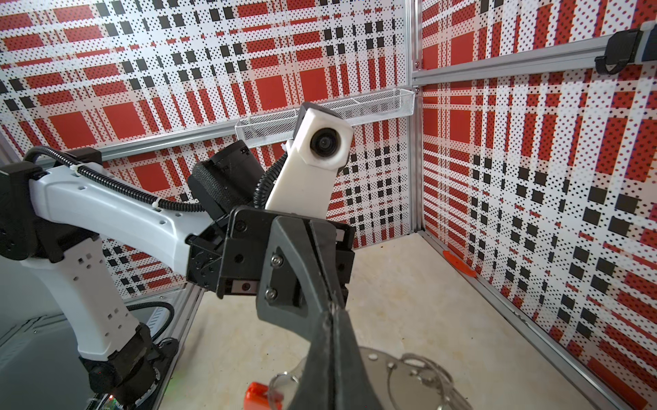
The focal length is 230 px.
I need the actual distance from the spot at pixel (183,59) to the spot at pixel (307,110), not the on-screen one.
About 58.4 cm apart.

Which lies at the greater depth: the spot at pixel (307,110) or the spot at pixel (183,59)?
The spot at pixel (183,59).

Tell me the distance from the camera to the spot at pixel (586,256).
Estimated at 37.1 cm.

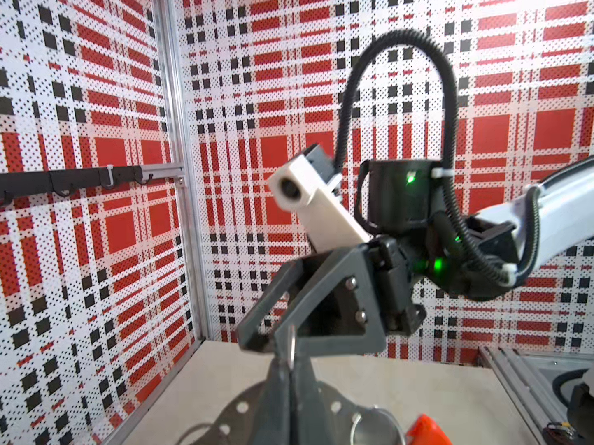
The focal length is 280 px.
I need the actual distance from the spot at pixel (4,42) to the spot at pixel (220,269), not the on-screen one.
About 58.7 cm apart.

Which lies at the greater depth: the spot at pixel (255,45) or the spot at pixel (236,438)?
The spot at pixel (255,45).

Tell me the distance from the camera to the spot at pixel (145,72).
Estimated at 61.9 cm.

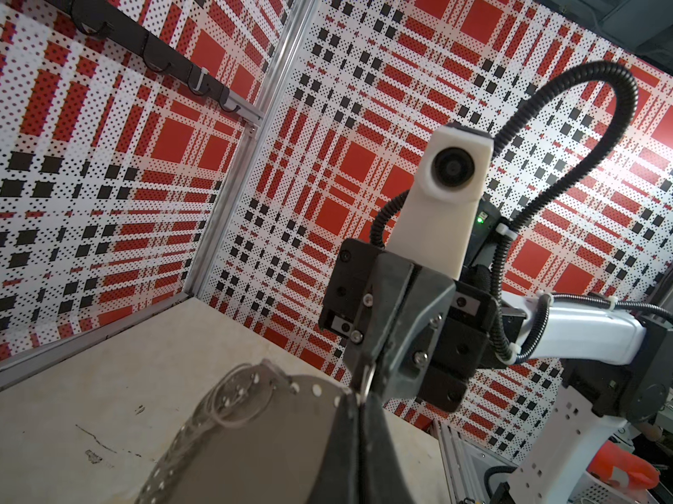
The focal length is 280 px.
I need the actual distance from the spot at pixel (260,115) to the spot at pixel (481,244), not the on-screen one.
About 59.9 cm apart.

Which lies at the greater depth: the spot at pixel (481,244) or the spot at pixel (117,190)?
The spot at pixel (117,190).

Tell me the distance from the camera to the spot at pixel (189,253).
Estimated at 74.2 cm.

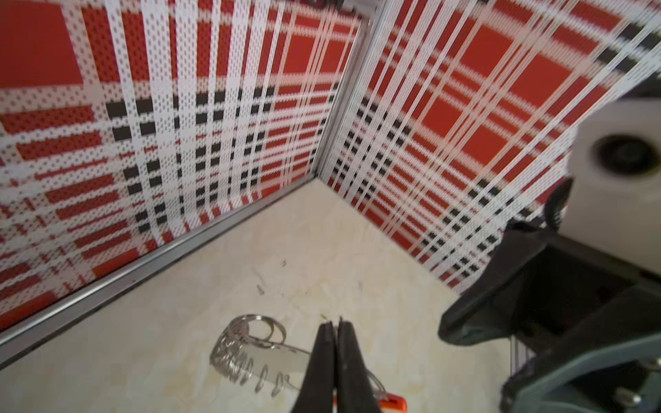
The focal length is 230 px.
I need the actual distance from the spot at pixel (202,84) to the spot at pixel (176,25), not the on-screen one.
About 8.0 cm apart.

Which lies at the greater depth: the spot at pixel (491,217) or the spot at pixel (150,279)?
The spot at pixel (491,217).

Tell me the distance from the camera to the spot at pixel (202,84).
Estimated at 34.9 cm.

